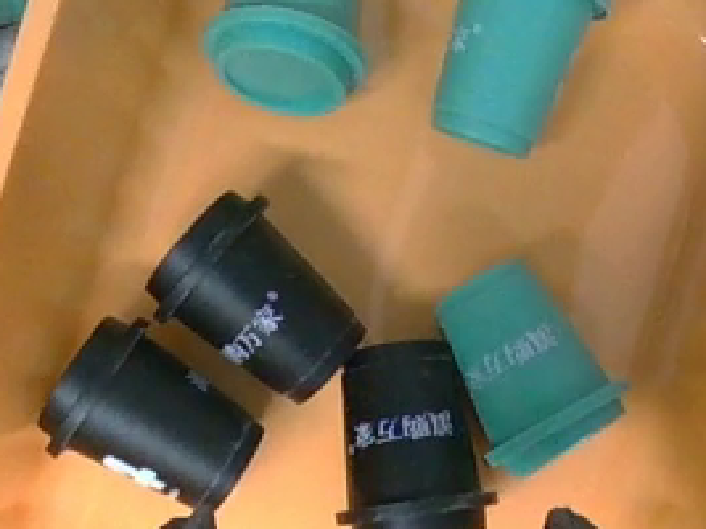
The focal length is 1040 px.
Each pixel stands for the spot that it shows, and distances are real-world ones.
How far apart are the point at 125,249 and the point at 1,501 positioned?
2.54 inches

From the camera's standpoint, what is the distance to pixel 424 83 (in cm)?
25.7

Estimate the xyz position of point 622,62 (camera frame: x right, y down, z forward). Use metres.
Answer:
(0.065, -0.048, 0.256)

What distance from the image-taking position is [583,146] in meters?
0.255

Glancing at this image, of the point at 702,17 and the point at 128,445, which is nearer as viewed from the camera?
the point at 128,445

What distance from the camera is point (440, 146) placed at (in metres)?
0.256

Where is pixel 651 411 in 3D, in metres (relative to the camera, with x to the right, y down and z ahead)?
(0.072, 0.035, 0.247)

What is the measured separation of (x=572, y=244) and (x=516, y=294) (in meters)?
0.033

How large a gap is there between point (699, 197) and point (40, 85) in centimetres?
15.2

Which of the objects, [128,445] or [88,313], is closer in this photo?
[128,445]

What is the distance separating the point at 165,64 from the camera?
0.819ft

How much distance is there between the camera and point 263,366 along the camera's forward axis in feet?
0.745

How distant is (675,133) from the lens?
0.255 meters

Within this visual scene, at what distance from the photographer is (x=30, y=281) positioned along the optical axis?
0.214 m

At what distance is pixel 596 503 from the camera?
0.810ft

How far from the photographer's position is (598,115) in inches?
10.07

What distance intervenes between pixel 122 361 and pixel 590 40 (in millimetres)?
134

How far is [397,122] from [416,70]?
0.013 m

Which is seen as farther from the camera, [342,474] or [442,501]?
[342,474]

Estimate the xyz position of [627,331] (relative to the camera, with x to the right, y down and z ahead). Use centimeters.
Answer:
(6.7, 1.6, 25.1)

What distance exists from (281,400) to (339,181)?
0.055m
